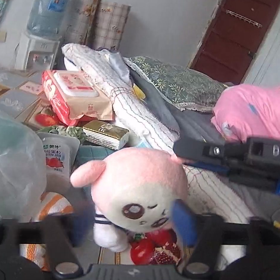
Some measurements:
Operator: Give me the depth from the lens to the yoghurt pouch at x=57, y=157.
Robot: 24.0 cm.
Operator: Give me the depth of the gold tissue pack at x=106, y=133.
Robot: 34.4 cm.
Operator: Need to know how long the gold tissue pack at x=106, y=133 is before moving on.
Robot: 7.5 cm.
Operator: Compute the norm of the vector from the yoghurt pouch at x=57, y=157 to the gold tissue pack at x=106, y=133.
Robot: 11.8 cm.
